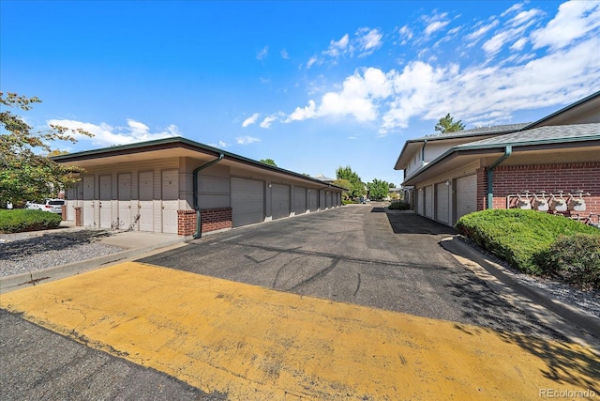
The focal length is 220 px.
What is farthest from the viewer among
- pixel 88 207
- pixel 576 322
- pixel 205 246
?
pixel 88 207

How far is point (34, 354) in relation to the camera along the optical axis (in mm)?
2338

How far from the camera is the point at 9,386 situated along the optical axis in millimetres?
1954

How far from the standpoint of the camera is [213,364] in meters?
2.21

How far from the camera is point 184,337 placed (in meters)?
2.64

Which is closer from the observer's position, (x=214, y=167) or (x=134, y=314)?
(x=134, y=314)

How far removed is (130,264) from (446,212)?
13949 millimetres

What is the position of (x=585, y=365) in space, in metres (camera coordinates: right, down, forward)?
(2.74, 1.59, 2.15)

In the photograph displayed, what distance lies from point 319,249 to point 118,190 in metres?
9.46

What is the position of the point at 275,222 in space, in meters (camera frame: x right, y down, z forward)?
(-1.52, 1.32, 13.66)

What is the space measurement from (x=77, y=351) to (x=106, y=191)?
10543 millimetres

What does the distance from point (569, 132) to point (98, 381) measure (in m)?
11.5

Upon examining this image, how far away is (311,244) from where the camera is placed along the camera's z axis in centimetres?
729

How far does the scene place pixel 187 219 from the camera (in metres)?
8.05

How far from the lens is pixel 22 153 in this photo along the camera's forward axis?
5.95m

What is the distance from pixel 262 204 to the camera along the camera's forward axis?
13445mm

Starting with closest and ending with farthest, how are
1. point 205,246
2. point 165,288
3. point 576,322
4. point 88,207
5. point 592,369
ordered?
point 592,369 → point 576,322 → point 165,288 → point 205,246 → point 88,207

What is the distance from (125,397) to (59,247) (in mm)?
7171

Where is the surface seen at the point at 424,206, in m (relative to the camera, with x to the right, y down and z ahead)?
(10.11, 0.46, 18.20)

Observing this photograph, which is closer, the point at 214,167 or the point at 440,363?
the point at 440,363

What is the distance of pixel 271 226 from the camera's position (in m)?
11.5

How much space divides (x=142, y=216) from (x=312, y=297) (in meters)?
8.82

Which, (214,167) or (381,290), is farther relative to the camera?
(214,167)
